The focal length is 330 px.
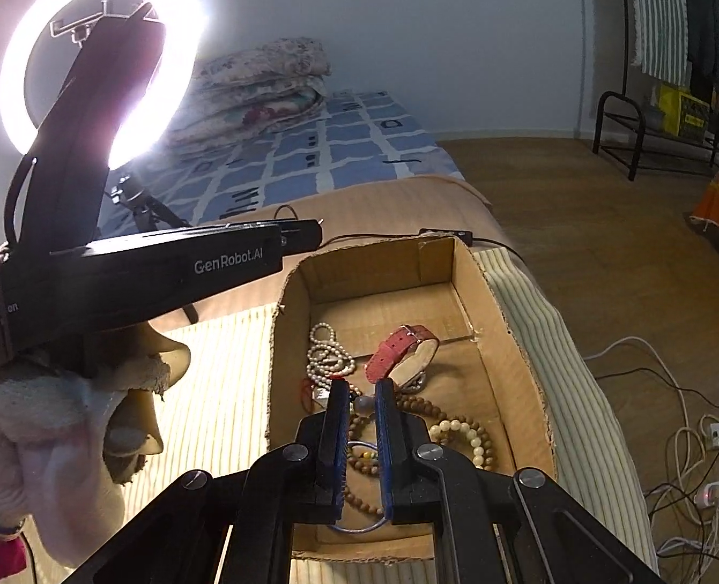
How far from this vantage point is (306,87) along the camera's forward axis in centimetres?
91.0

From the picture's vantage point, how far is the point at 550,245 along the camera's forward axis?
34.15 inches

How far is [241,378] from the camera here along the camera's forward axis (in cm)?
30.4

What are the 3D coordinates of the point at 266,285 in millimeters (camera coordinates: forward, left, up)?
(407, 118, 9)

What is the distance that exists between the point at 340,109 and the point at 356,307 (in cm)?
104.3

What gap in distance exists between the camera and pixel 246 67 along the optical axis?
813 mm

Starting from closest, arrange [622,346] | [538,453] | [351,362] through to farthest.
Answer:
1. [538,453]
2. [351,362]
3. [622,346]

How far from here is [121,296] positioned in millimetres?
64

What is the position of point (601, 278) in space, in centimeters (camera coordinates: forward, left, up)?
(73.7, -67.0, 4.3)

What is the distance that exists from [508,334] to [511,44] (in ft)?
5.56

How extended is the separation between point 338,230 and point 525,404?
0.34m

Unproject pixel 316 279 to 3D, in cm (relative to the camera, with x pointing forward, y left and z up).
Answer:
(33.4, 4.4, 1.2)

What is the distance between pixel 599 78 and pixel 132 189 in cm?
215.4

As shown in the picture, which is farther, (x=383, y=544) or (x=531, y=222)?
(x=531, y=222)

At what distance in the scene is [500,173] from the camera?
1.22 metres

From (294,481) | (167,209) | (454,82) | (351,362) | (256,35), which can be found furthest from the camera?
(454,82)

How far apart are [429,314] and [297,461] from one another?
0.850 ft

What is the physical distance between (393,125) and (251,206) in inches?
19.98

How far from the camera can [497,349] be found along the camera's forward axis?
24.3cm

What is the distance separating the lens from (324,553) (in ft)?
0.56

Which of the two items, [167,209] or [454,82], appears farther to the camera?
[454,82]

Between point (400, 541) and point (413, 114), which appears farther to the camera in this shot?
point (413, 114)

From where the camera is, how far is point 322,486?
0.07 meters
